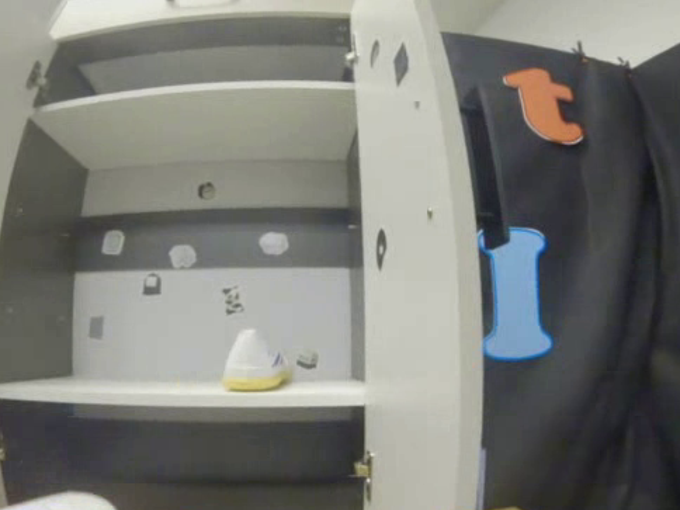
At what distance from the camera does the point at (394, 231) appear? [m]
around 0.373 m
What's the depth to the point at (455, 135)? [m]
around 0.266 m
From the point at (198, 395), how far is the point at (82, 97)? [m]
around 0.650 m
How far from the camera would you say the point at (11, 357) is? [m]
around 0.475 m
